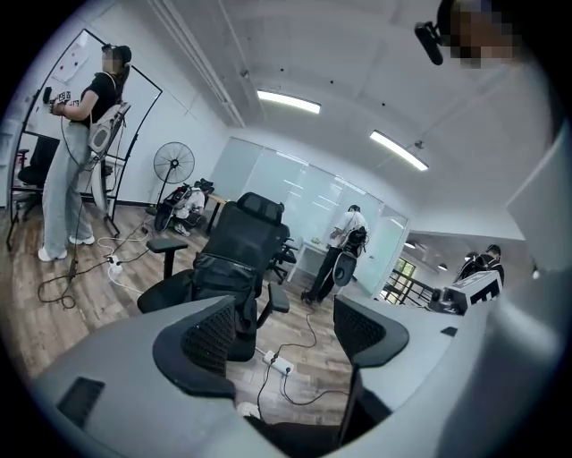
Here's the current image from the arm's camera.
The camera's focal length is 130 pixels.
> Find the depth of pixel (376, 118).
2.00 m
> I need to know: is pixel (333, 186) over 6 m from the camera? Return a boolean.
False
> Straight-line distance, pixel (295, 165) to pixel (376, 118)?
2.11 m
